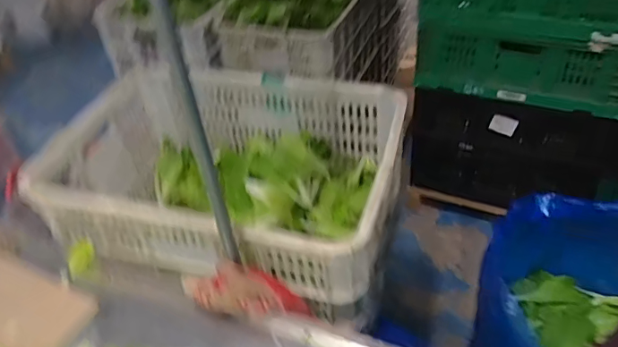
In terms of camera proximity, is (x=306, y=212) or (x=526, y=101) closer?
(x=306, y=212)

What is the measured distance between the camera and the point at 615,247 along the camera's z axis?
917 millimetres

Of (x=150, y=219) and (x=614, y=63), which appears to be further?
(x=614, y=63)

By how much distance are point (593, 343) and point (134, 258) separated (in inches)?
32.91

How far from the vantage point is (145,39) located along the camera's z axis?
1.780m

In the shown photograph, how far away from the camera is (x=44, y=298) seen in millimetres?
822

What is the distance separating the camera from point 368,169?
112.7cm

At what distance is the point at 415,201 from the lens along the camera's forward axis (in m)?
2.086

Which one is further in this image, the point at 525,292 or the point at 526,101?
the point at 526,101

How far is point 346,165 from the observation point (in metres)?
1.136

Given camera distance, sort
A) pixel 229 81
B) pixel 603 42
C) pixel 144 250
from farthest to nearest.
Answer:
1. pixel 603 42
2. pixel 229 81
3. pixel 144 250

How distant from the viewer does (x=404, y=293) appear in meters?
1.653

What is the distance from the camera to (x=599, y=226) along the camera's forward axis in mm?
891

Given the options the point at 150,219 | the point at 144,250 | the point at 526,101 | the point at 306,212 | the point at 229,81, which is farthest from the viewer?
the point at 526,101

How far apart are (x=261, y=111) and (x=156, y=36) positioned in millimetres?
836

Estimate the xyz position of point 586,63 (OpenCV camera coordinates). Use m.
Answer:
(0.798, -0.318, 1.450)

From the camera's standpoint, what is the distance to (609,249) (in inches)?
36.51

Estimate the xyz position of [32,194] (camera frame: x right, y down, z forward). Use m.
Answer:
(-0.478, 0.036, 0.872)

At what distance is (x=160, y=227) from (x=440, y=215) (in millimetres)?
1519

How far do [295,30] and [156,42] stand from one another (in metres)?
0.508

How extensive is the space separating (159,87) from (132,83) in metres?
0.059

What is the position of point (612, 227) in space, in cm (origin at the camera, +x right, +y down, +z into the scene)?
(53.2, 9.5, 88.4)

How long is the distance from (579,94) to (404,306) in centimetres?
85.1
